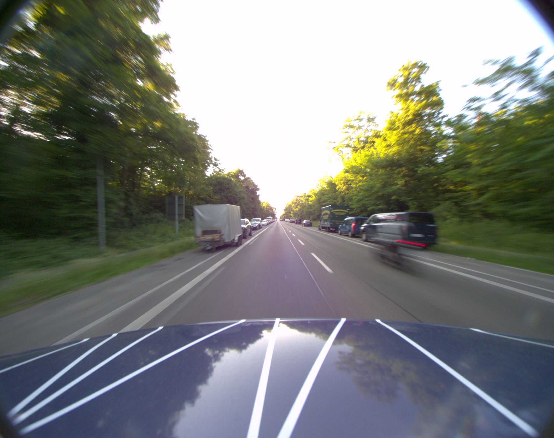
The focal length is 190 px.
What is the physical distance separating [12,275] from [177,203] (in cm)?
1330

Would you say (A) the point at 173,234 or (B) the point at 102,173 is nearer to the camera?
(B) the point at 102,173

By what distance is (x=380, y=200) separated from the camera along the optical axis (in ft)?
78.0

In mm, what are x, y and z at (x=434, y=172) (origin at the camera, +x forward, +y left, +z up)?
(20561, -16506, 5097)

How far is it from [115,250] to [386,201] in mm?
27827

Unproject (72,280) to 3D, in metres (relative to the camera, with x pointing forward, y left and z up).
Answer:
(5.46, 5.77, -1.67)

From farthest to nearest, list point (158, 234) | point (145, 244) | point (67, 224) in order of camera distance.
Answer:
point (158, 234)
point (145, 244)
point (67, 224)

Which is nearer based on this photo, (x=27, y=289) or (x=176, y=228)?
(x=27, y=289)

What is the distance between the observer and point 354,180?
3180 cm

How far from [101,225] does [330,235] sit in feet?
57.0

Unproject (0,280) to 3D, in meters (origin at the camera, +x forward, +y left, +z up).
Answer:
(6.21, 8.85, -1.87)

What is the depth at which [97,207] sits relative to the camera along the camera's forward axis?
11.0 metres

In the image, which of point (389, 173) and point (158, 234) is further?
point (389, 173)

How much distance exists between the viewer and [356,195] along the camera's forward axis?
3024cm

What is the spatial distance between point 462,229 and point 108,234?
2483cm

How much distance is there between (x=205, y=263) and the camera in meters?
7.73

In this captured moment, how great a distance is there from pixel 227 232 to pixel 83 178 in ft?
25.7

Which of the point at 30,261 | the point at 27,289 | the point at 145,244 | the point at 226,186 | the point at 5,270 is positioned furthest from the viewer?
the point at 226,186

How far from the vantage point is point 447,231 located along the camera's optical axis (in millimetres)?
13402

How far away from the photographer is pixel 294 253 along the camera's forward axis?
30.2ft

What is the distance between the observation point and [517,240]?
9.09ft

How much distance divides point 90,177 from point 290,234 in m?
15.5

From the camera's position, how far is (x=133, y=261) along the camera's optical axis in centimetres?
778
